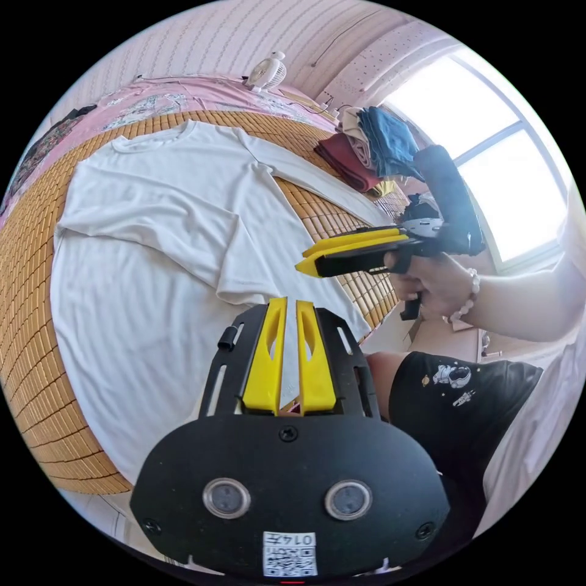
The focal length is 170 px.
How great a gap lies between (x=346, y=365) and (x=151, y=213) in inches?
13.95

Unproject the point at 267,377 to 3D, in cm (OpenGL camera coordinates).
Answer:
(-1.2, -3.5, -6.9)

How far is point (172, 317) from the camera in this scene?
0.202 meters

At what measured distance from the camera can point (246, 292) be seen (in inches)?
10.15

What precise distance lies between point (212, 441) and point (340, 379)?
2.20 inches

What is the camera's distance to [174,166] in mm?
254

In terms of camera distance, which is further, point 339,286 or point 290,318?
point 339,286

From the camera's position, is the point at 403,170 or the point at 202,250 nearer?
the point at 202,250

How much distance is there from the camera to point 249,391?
0.063m

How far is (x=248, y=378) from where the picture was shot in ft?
0.225

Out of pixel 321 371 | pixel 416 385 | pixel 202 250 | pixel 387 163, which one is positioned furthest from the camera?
pixel 387 163

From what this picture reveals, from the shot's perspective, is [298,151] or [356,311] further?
[298,151]

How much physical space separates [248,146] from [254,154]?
4.3 cm

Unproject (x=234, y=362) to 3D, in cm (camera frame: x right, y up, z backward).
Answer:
(-2.8, -3.0, -7.4)

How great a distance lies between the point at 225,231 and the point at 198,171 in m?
0.184

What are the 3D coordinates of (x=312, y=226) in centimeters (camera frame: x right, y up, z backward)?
(4.1, 16.6, -37.8)

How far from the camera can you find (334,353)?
3.18 inches

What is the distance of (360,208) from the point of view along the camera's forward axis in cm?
51.0

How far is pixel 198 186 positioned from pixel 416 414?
680mm

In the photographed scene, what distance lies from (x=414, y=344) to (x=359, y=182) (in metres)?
1.640

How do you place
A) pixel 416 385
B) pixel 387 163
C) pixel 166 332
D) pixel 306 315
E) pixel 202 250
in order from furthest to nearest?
pixel 387 163, pixel 416 385, pixel 202 250, pixel 166 332, pixel 306 315

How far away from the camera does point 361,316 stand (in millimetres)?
356

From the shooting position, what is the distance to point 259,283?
0.899ft
